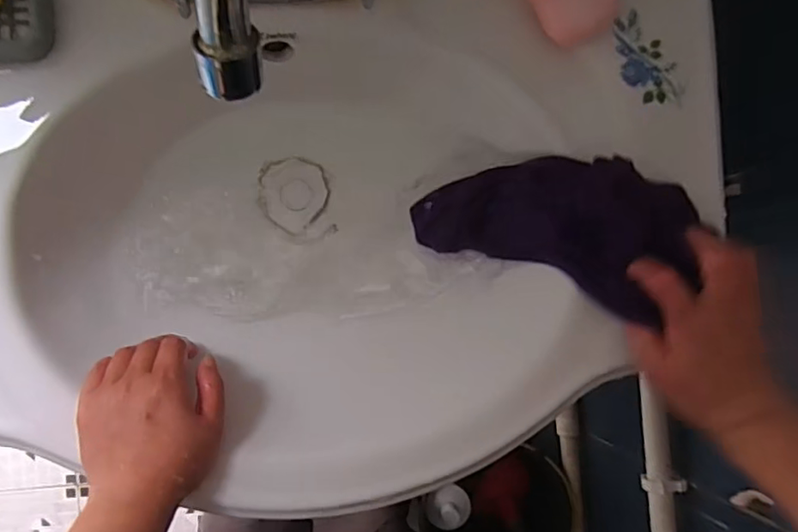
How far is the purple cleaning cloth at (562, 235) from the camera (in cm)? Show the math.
Opposite edges: (433, 190), (700, 288)
Actual size ≈ 19.9 cm
Size in the image = √((700 − 433)² + (288 − 190)²) = 284 px
Focal length ≈ 570 px
Distance from the camera = focal length × actual size ÷ size in the image = 570 × 19.9 ÷ 284 = 39.9 cm
